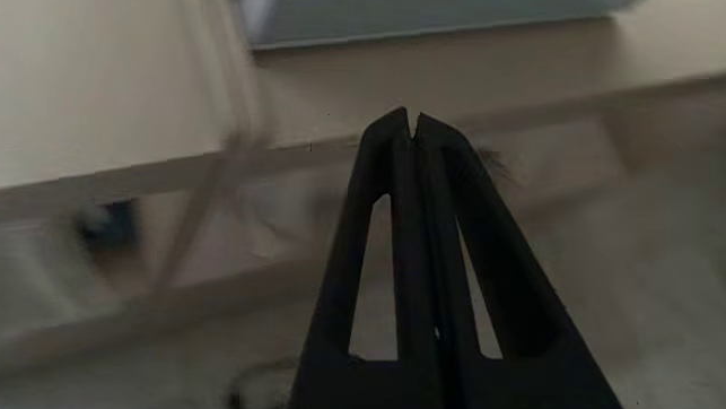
The camera sees the spot at (254, 299) at a depth of 1.24m.
The spot at (173, 136) has a depth from the camera of 0.50m.
From the lens, the spot at (288, 192) is about 0.97m away.
The distance between the lens and the spot at (272, 270) is 1.04m.
